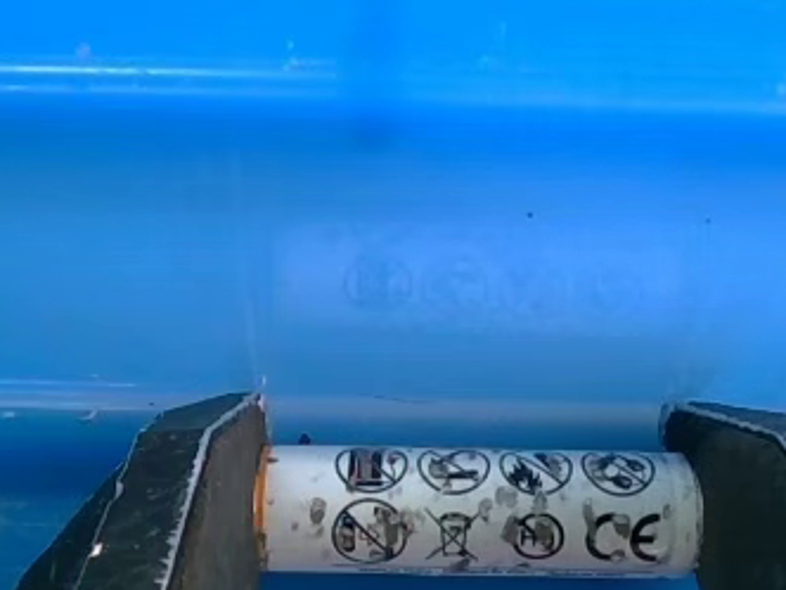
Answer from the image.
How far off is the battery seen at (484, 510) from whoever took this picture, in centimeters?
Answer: About 9.4 centimeters from the camera.
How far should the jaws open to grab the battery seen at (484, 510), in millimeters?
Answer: roughly 13 millimeters
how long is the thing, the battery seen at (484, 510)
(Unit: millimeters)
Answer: It comes to about 44 millimeters.
